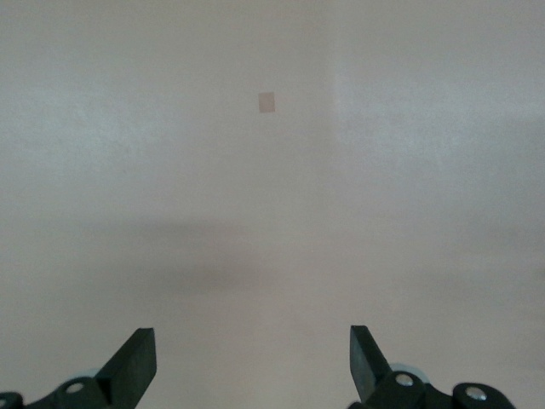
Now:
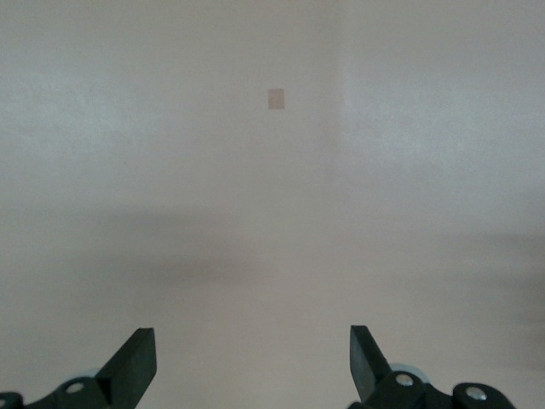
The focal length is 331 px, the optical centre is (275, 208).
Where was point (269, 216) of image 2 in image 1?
[265, 217]
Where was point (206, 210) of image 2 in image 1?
[203, 214]
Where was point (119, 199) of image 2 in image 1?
[120, 207]
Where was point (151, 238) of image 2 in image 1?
[151, 243]
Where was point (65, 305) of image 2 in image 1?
[73, 310]
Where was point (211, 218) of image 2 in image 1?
[208, 222]
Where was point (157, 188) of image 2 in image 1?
[155, 195]
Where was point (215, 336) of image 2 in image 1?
[216, 338]
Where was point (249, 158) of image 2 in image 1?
[242, 162]
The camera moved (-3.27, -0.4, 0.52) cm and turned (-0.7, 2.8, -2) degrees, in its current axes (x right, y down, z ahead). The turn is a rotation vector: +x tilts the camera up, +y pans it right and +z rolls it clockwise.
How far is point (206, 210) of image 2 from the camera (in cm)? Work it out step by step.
Same point in image 1: (203, 214)
Lens distortion: small
With the camera's turn undone = (203, 214) rotated by (0.7, -2.8, 2) degrees = (186, 207)
Shift in x = 186 - 206 = -20 px
Pixels from centre = 186 - 275 = -89 px
Depth = (focal length * move right - pixels from centre * move ahead) / shift = (331 * (-3.27) - (-89) * 0.52) / (-20) = (-1082.37 - (-46.28)) / (-20) = -1036.09 / (-20) = 51.8 cm
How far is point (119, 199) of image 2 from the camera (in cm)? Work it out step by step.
Same point in image 1: (120, 207)
Lens distortion: small
With the camera's turn undone = (120, 207) rotated by (0.7, -2.8, 2) degrees = (100, 197)
Shift in x = 100 - 119 = -19 px
Pixels from centre = 100 - 275 = -175 px
Depth = (focal length * move right - pixels from centre * move ahead) / shift = (331 * (-3.27) - (-175) * 0.52) / (-19) = (-1082.37 - (-91)) / (-19) = -991.37 / (-19) = 52.2 cm
